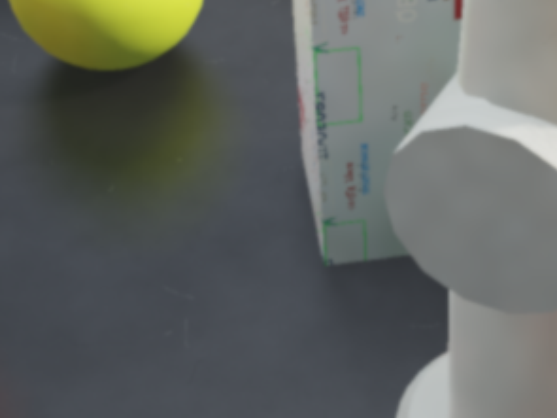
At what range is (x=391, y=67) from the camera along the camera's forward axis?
0.537 metres

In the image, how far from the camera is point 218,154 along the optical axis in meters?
0.649

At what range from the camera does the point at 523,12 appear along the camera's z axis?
0.361 m

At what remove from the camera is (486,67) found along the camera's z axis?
1.246 feet
